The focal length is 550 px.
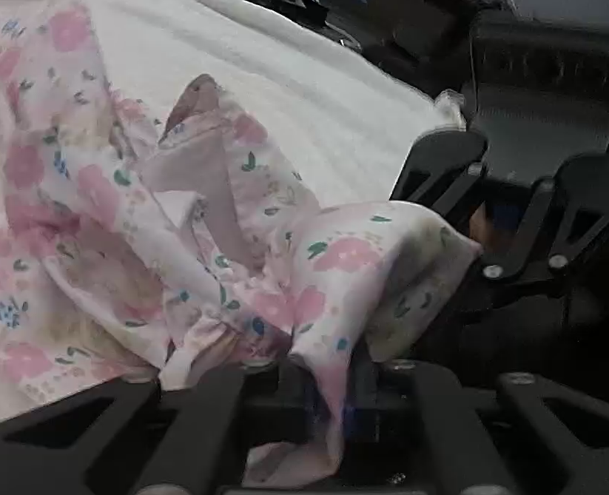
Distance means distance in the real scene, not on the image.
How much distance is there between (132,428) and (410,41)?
1.131 m

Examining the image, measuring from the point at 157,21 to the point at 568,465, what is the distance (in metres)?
0.625

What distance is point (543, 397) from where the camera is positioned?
0.284 ft

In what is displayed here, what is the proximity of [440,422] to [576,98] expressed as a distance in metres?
0.233

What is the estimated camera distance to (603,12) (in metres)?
3.452

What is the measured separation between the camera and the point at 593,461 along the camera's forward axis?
0.063 m

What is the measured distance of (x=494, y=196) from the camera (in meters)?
0.260

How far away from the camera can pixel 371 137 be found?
552 mm

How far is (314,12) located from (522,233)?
1.100 m

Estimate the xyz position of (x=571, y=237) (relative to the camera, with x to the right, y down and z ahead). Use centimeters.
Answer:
(11.8, -0.3, 22.5)

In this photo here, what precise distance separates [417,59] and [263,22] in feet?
1.329

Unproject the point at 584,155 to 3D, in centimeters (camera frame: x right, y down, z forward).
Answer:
(14.3, -4.5, 25.2)

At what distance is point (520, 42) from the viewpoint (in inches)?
10.00

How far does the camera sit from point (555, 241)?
22.5cm

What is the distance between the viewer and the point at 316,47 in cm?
77.5

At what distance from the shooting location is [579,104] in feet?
0.831

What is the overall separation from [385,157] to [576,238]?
313 mm

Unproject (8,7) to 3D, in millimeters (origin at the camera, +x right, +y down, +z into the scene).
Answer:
(-282, -220, 428)
